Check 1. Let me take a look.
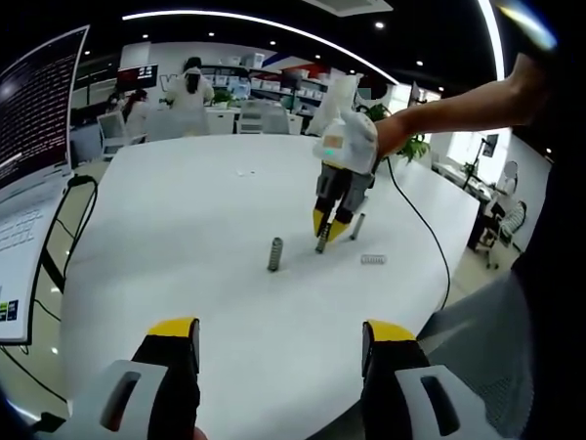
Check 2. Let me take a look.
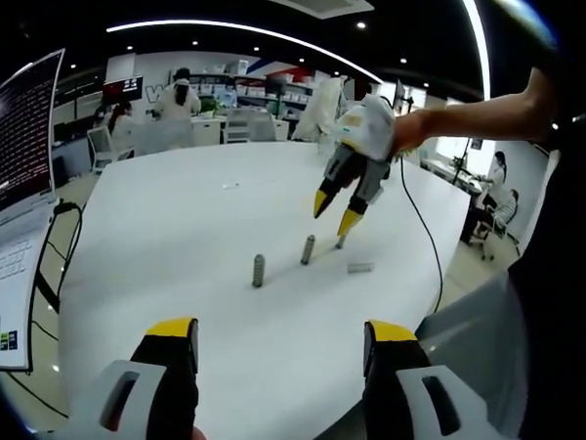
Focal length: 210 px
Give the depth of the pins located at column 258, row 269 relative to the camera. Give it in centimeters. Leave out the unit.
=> 27.8
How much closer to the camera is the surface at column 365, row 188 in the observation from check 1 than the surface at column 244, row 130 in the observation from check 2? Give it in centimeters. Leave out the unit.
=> 241.4
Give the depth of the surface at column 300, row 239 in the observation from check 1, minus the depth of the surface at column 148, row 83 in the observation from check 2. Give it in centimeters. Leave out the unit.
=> -318.4
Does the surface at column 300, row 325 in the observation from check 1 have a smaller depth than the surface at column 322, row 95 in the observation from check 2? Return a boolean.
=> True
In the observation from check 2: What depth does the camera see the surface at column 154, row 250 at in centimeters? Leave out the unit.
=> 31.7
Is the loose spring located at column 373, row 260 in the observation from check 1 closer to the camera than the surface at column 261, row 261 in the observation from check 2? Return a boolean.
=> False
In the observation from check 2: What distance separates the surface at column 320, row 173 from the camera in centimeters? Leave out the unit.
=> 84.3
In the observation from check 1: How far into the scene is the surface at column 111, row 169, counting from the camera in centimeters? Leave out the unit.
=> 51.3
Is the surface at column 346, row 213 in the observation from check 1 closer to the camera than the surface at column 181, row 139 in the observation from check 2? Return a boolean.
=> True
